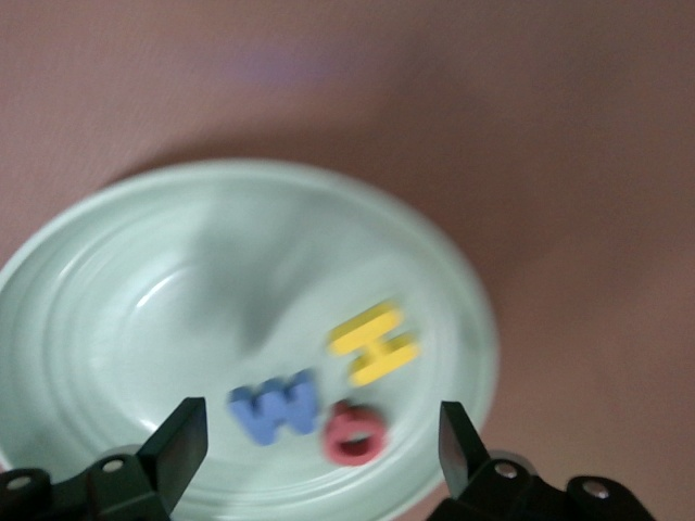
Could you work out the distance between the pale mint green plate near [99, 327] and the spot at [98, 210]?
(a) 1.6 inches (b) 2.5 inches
b
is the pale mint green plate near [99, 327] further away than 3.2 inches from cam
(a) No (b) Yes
b
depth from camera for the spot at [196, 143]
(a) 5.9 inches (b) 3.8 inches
a
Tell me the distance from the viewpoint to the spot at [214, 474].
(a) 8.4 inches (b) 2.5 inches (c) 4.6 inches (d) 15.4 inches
a
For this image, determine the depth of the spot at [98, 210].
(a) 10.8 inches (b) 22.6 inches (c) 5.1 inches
c
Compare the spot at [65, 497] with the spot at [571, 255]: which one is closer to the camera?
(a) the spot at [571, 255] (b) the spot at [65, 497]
b
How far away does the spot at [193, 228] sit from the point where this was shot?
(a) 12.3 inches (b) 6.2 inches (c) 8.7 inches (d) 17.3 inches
b
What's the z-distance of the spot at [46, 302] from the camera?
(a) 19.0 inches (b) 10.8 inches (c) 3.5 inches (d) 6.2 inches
d
